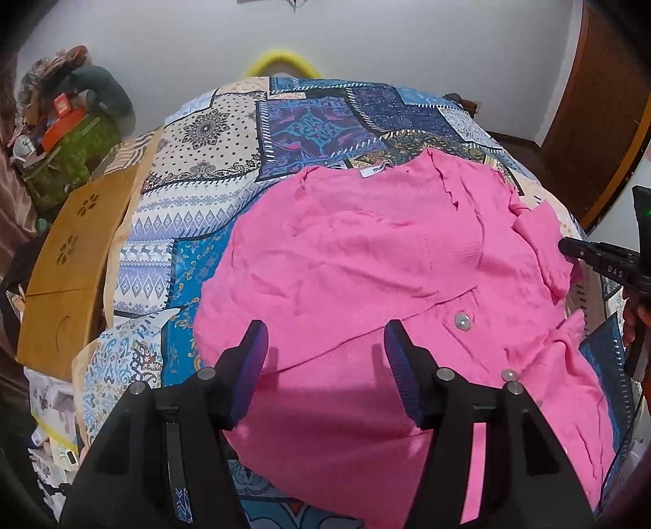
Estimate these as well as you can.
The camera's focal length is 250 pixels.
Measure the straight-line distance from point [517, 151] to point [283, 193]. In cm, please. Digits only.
216.7
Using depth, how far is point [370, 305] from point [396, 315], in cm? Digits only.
1.9
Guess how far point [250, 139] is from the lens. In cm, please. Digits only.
40.0
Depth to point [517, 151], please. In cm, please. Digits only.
144.8
